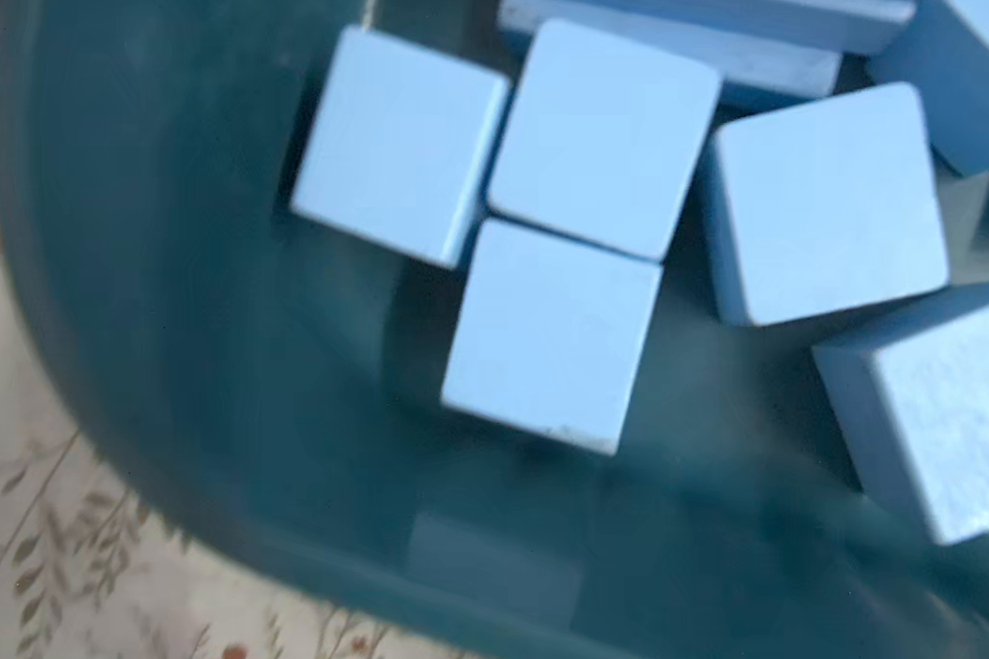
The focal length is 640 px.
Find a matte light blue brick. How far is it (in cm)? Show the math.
Location: (821, 211)
Opposite edges: (798, 106), (840, 309)
Size in pixels = sqrt((840 - 798)**2 + (309 - 106)**2) = 207 px
Real size ~ 3.0 cm
Depth = focal length * real size / size in pixels = 640 * 3.0 / 207 = 9.3 cm
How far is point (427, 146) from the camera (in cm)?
10.7
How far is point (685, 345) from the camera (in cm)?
12.5
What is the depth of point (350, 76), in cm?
10.8
